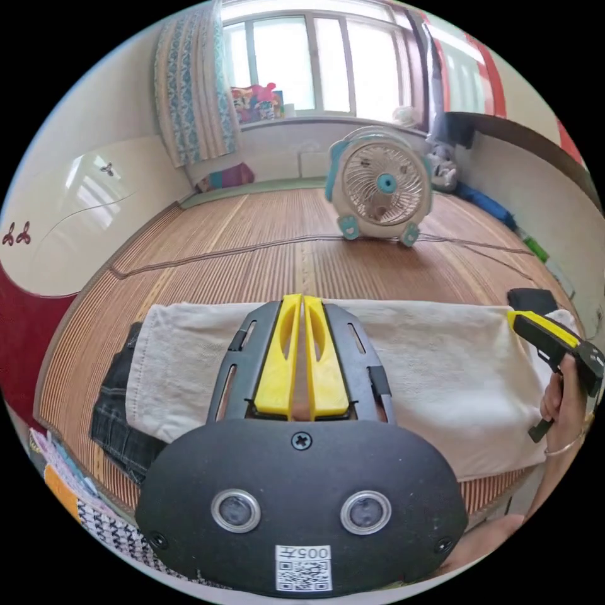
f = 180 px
* **distance from camera to the point at (188, 207):** 111.4 centimeters
* **measured distance the point at (432, 230) to the point at (196, 191):** 191.7 centimeters
* **the point at (345, 242) distance from lens:** 54.5 centimeters
* **nearer to lens (the point at (397, 179) / the point at (196, 191)):** the point at (397, 179)
* **closer to camera (the point at (411, 268) vs the point at (432, 230)):** the point at (411, 268)
* **estimated depth of the point at (335, 256):** 50.1 centimeters
